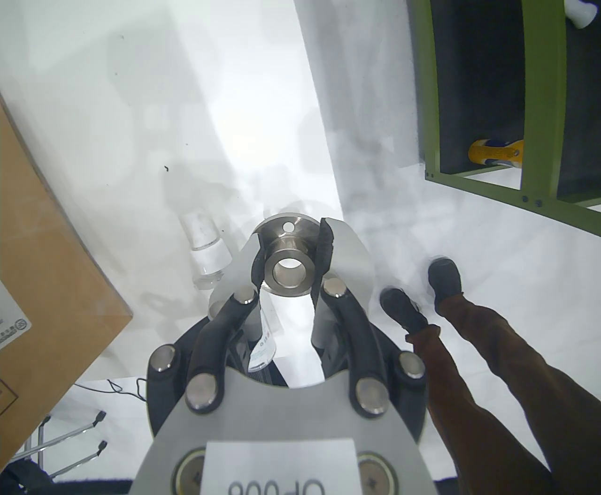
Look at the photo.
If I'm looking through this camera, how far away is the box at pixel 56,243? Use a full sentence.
The estimated depth of the box at pixel 56,243 from the camera is 17.5 centimeters.

